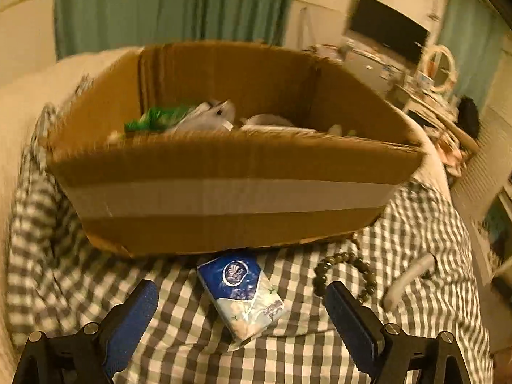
**Camera distance of the cardboard box @ 196,191, in mm?**
121

**need width of the blue packet @ 244,297
Measure in mm.**
49

**So how far is the cardboard box @ 196,191 from the blue packet @ 244,297, in mm?**
96

